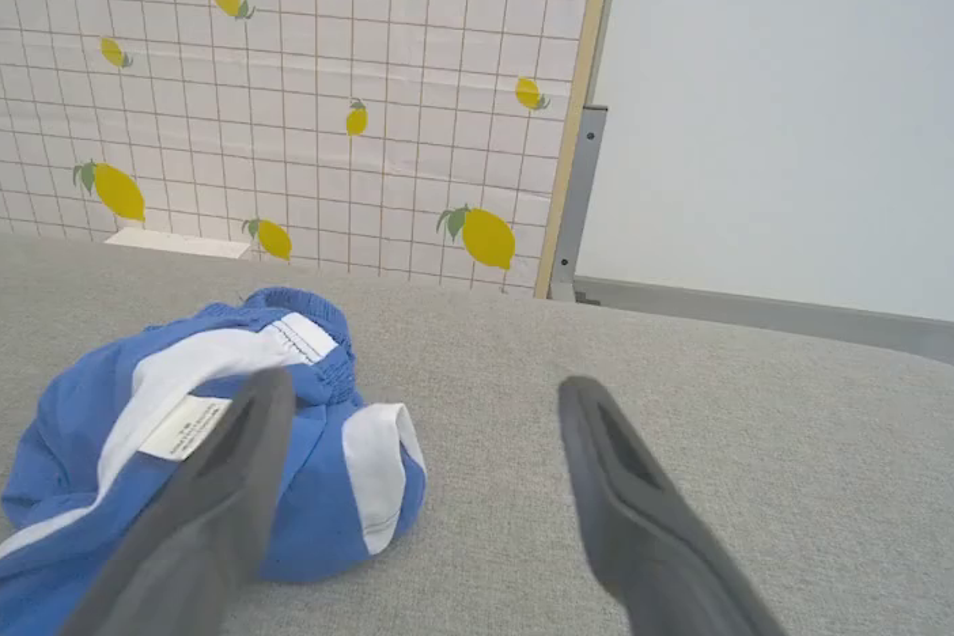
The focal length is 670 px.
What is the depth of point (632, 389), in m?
0.403
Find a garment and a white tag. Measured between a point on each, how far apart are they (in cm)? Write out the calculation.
Garment: pixel (234, 343), depth ≈ 26.2 cm
White tag: pixel (167, 435), depth ≈ 22.4 cm
Offset in the image plane ≈ 3.3 cm
Depth offset = 26.2 − 22.4 = 3.8 cm
Distance = √(offset in the image plane² + depth offset²) = √(3.3² + 3.8²) = 5.0 cm
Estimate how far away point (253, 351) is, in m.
0.262
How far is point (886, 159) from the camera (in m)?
1.033
